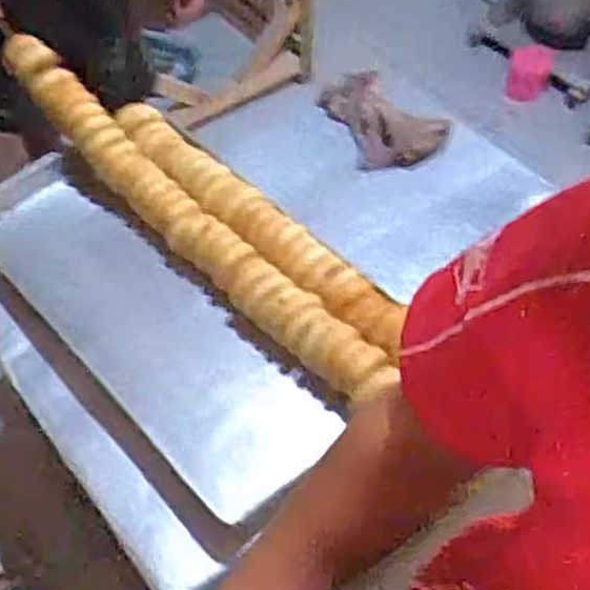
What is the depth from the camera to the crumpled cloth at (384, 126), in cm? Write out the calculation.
Opposite edges: (356, 71), (417, 163)
Physical span parallel to the image plane ≈ 18.6 cm
Span in the image = √((417 - 356)² + (163 - 71)²) = 110 px
Focal length ≈ 790 px
Depth = focal length · physical span / span in the image = 790 · 18.6 / 110 = 133.6 cm
